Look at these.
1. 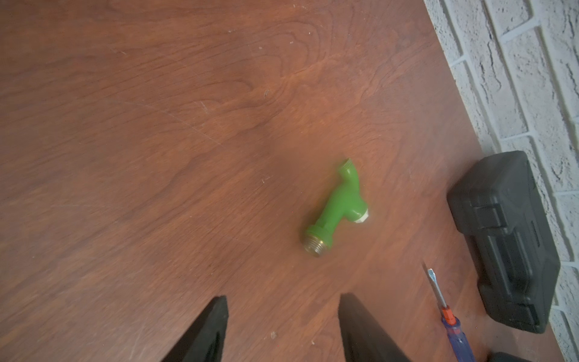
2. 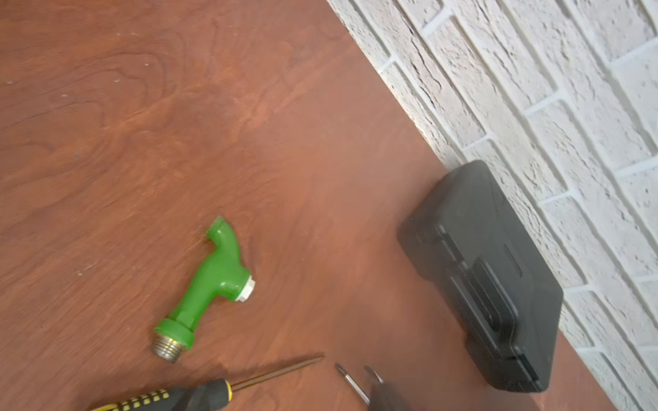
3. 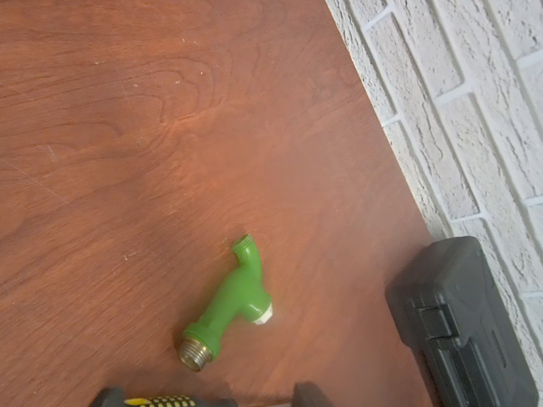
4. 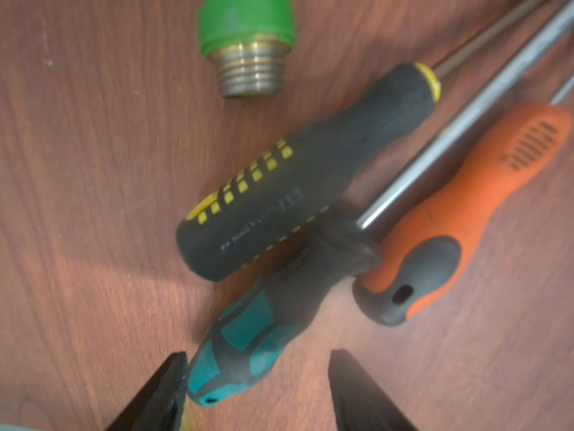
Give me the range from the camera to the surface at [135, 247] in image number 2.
Around 0.214 meters.

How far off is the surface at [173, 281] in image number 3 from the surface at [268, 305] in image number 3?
Around 0.075 meters.

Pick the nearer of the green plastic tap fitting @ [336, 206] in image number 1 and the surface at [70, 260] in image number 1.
The surface at [70, 260] in image number 1.

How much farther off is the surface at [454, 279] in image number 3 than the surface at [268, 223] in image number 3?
Around 0.103 meters.

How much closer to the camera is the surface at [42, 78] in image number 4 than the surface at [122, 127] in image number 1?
0.066 meters.

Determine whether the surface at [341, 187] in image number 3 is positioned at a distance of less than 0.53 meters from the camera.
Yes.

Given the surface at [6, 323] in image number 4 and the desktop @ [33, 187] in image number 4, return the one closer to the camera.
The desktop @ [33, 187] in image number 4.

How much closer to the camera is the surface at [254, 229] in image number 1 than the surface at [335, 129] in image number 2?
0.218 meters.

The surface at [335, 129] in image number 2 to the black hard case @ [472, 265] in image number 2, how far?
Around 0.224 meters.

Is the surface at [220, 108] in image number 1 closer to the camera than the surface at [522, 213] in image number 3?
Yes.

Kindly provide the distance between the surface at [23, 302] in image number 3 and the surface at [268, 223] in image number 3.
Around 0.208 meters.

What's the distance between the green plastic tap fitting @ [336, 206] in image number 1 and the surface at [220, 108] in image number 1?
Around 0.141 meters.

